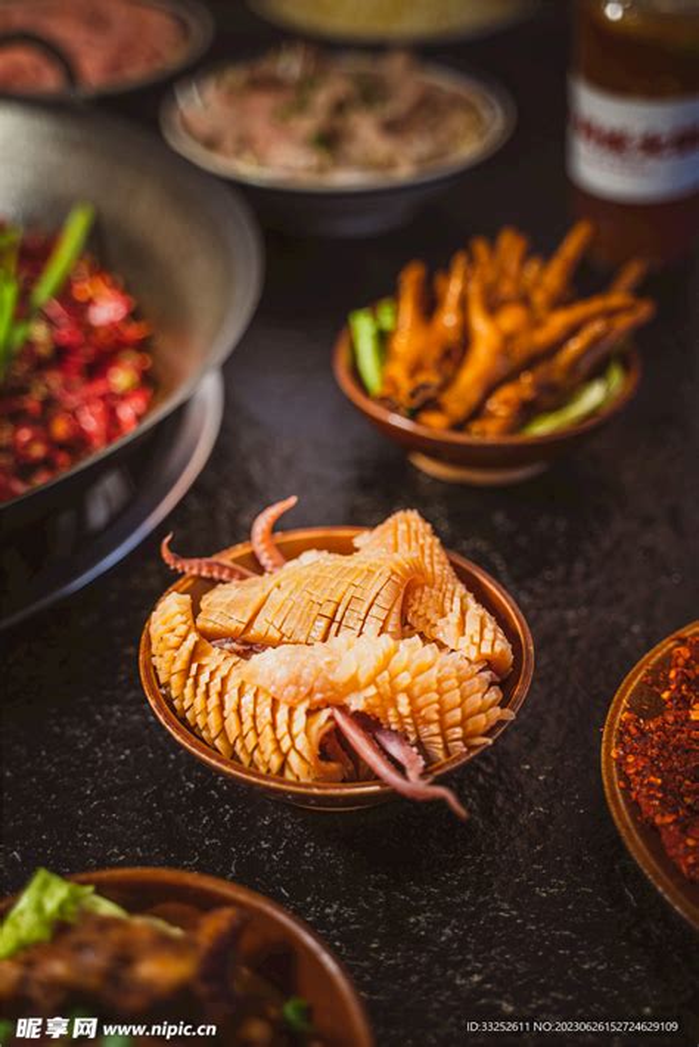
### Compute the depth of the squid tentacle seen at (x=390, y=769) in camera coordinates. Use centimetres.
Approx. 46.1 cm.

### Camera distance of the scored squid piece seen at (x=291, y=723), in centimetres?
Approx. 46.6 cm.

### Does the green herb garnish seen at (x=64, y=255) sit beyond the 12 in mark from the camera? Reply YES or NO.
YES.

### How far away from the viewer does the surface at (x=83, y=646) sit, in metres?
Approx. 0.588 m.

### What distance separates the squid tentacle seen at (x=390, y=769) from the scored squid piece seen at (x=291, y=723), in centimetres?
Approx. 3.1 cm.

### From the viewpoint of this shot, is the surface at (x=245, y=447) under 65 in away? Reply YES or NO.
YES.

